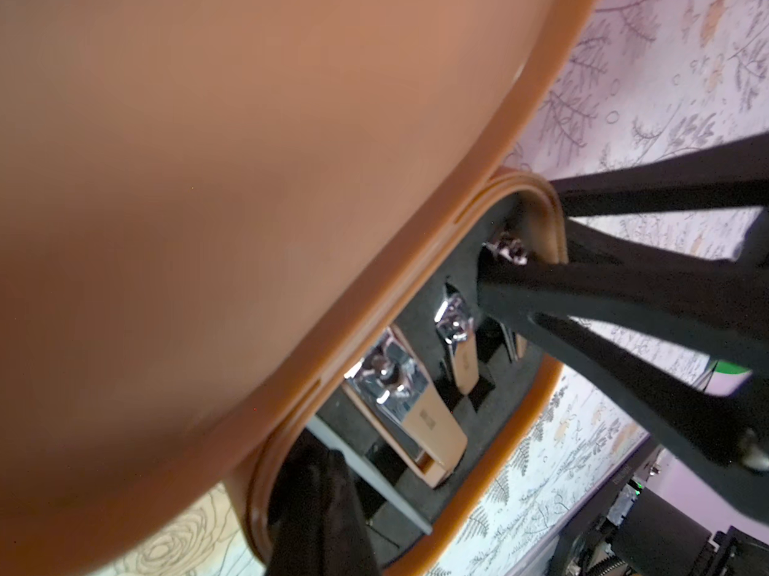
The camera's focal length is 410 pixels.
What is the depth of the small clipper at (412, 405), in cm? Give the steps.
True size ~ 1.9 cm
Edge pixels: (379, 433), (434, 388)
Apparent size = sqrt((434 - 379)**2 + (433 - 388)**2) = 71 px
Distance = focal length * true size / apparent size = 410 * 1.9 / 71 = 11.0 cm
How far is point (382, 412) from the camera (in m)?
0.102
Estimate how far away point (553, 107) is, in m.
0.124
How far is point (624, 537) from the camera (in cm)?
34.3
